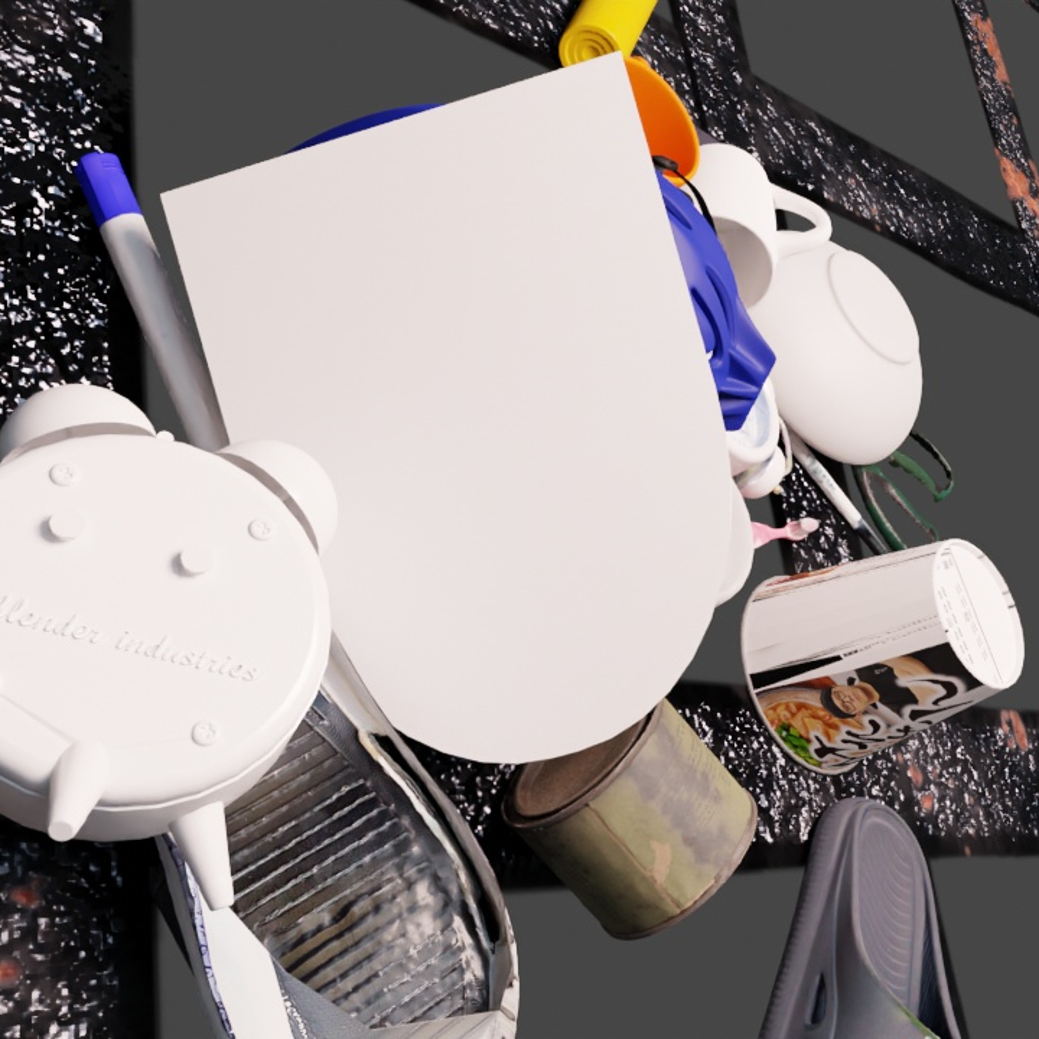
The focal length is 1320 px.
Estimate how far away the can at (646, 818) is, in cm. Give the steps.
Endpoints: (534, 762), (675, 923)
Actual size: about 9.6 cm
Apparent size = sqrt((675 - 534)^2 + (923 - 762)^2) = 214 px
Depth = focal length * actual size / apparent size = 1320 * 9.6 / 214 = 59.2 cm
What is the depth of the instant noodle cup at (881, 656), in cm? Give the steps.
Endpoints: (754, 704), (1003, 577)
Actual size: about 16.0 cm
Apparent size = sqrt((1003 - 754)^2 + (704 - 577)^2) = 280 px
Depth = focal length * actual size / apparent size = 1320 * 16.0 / 280 = 75.4 cm
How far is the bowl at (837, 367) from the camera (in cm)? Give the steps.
Endpoints: (837, 245), (837, 461)
Actual size: about 14.6 cm
Apparent size = 461 - 245 = 216 px
Depth = focal length * actual size / apparent size = 1320 * 14.6 / 216 = 89.2 cm
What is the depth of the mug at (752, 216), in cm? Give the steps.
Endpoints: (701, 144), (765, 295)
Actual size: about 10.2 cm
Apparent size = sqrt((765 - 701)^2 + (295 - 144)^2) = 164 px
Depth = focal length * actual size / apparent size = 1320 * 10.2 / 164 = 82.1 cm
